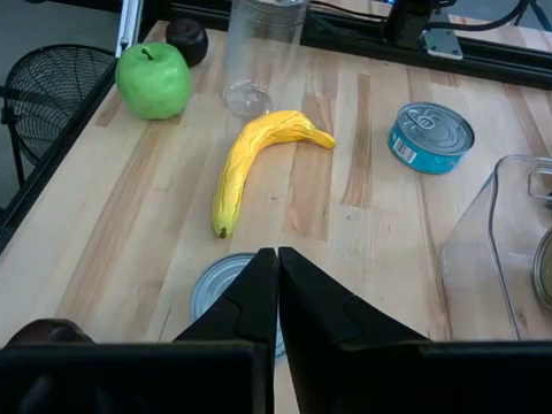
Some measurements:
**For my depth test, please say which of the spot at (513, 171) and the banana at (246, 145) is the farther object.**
Depth comparison of the spot at (513, 171) and the banana at (246, 145): the farther is the banana at (246, 145).

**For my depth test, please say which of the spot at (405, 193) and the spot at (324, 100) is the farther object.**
Depth comparison of the spot at (405, 193) and the spot at (324, 100): the farther is the spot at (324, 100).

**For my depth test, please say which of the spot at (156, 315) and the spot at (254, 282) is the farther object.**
Depth comparison of the spot at (156, 315) and the spot at (254, 282): the farther is the spot at (156, 315).

